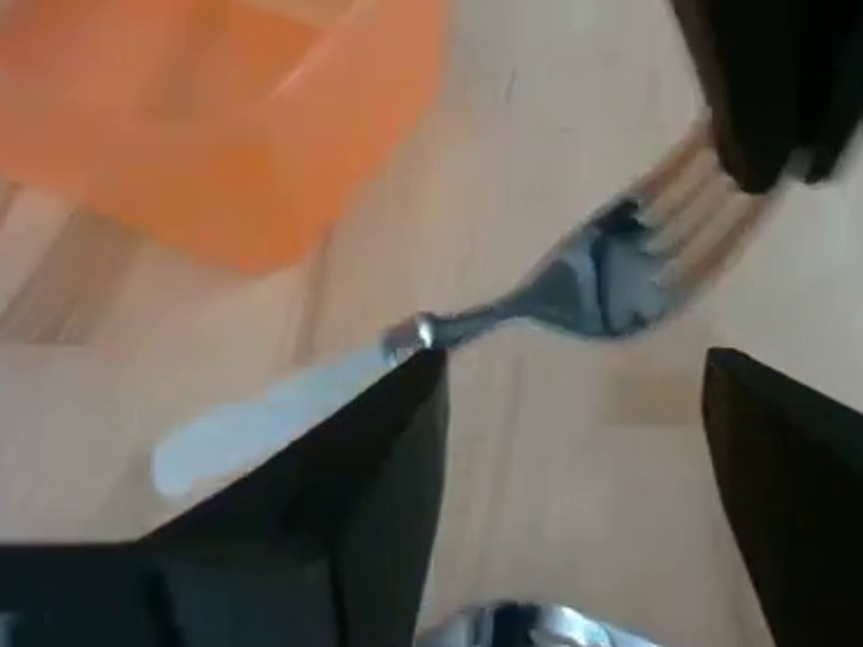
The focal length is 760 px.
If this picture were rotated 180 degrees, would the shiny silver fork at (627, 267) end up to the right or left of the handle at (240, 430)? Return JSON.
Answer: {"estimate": "left"}
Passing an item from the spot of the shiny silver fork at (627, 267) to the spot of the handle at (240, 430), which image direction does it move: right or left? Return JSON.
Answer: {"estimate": "left"}
